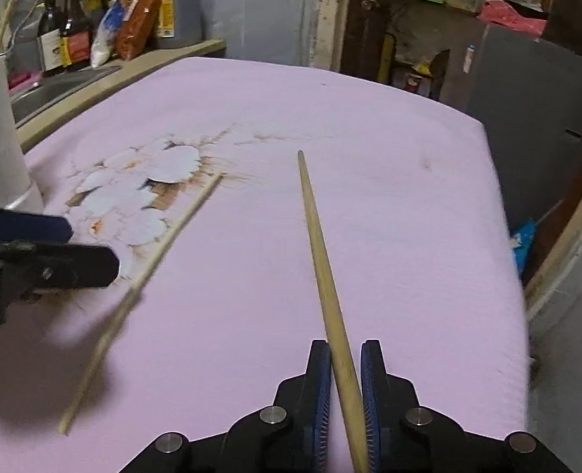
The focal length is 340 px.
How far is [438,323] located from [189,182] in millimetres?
184

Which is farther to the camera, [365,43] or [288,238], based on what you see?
[365,43]

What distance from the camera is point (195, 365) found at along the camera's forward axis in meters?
0.131

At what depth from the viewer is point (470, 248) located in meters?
0.178

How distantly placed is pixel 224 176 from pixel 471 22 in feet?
3.653

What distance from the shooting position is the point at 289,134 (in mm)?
282

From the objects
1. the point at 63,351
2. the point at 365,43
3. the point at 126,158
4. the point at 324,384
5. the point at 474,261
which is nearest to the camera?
the point at 324,384

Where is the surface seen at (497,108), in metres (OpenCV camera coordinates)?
(0.607, -0.409, 0.833)

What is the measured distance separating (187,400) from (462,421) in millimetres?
111

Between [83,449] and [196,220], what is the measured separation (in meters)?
0.142

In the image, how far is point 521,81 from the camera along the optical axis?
749 millimetres

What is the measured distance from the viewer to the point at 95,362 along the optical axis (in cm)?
12.9

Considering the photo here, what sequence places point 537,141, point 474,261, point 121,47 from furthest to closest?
point 537,141, point 121,47, point 474,261

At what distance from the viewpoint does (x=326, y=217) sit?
0.199 metres

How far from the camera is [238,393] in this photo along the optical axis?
122mm

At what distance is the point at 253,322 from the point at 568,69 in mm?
1117

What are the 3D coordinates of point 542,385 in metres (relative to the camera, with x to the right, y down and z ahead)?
(0.728, 0.431, 0.713)

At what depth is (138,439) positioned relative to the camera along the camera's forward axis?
4.14 inches

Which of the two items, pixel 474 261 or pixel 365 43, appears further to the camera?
pixel 365 43

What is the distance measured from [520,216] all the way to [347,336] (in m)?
1.206

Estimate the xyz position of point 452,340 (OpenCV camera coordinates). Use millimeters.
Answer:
(72, 47, 135)

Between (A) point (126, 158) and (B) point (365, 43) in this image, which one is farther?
(B) point (365, 43)

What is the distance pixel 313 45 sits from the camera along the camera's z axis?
627 mm
